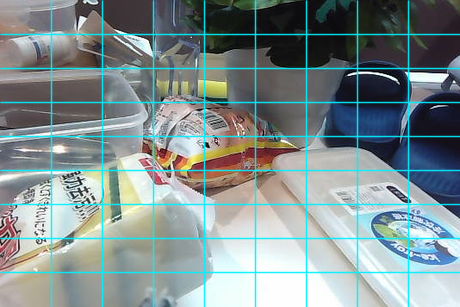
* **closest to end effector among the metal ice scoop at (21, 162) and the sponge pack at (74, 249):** the sponge pack
